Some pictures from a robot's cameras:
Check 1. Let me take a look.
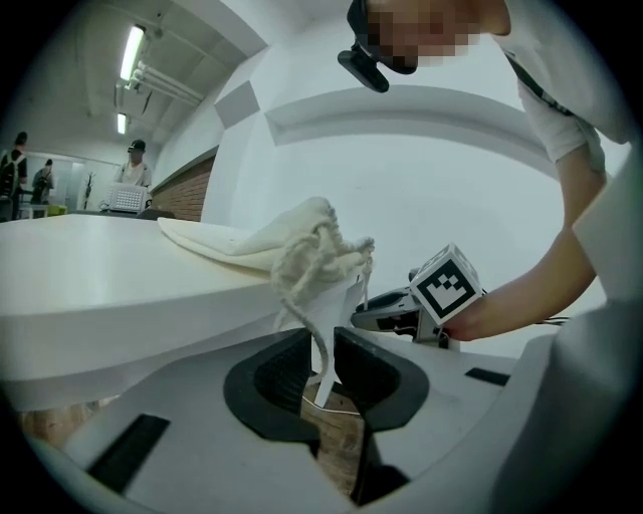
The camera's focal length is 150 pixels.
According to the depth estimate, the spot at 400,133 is 537 mm from the camera.
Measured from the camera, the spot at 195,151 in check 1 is 1244 mm away.
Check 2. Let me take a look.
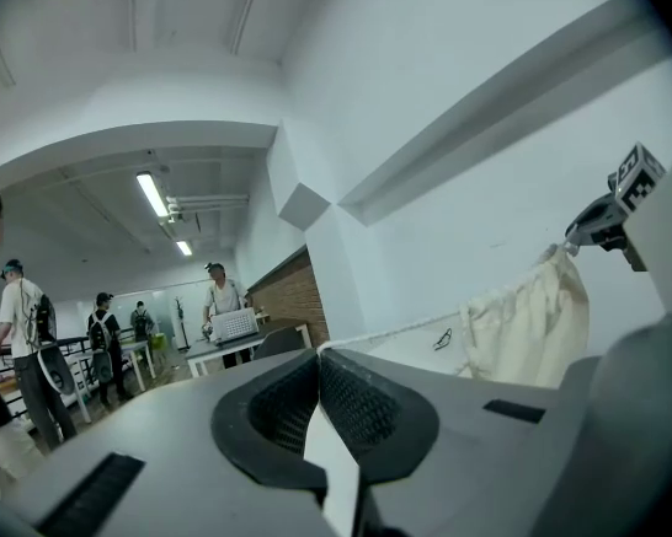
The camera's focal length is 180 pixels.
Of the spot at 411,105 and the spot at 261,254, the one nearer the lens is the spot at 411,105.
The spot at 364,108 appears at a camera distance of 671 mm.
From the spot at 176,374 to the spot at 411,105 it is 5163 mm.
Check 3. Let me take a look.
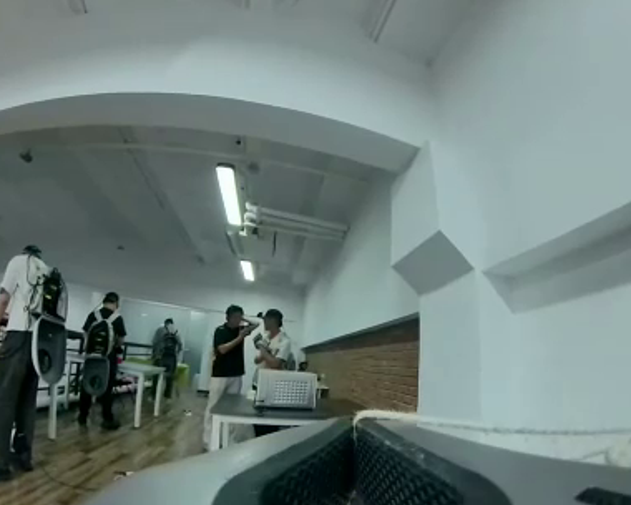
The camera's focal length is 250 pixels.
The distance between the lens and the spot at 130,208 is 4346 mm.
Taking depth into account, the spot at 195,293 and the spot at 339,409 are 5048 mm apart.
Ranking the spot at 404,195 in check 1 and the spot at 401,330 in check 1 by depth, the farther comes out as the spot at 404,195 in check 1.
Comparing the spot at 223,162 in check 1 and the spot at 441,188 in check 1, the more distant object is the spot at 223,162 in check 1.
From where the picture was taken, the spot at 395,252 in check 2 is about 949 mm away.
